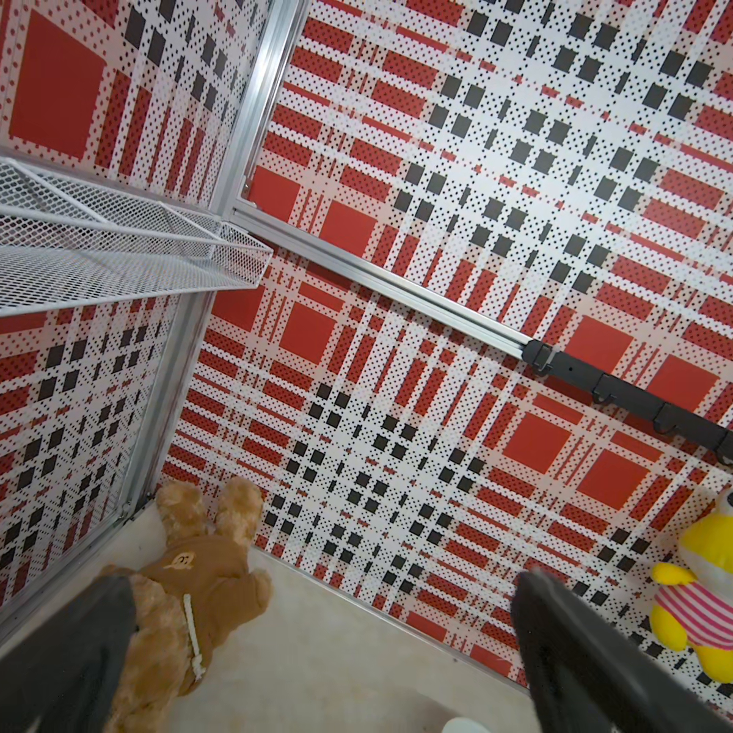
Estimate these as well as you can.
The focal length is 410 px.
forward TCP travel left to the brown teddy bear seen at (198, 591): 229 mm
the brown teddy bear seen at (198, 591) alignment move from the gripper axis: Left 130 mm; down 319 mm
